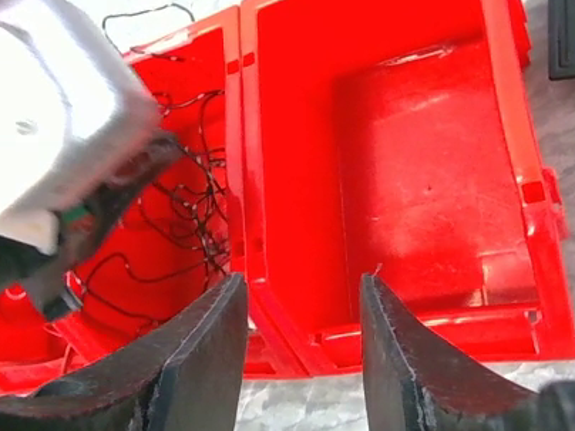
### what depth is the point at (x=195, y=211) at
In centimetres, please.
35.4 cm

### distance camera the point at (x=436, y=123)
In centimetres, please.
29.0 cm

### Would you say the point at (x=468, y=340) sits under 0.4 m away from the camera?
yes

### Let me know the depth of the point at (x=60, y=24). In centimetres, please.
13.2 cm

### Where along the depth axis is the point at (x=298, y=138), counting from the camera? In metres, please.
0.278 m

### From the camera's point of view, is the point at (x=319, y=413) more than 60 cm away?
no

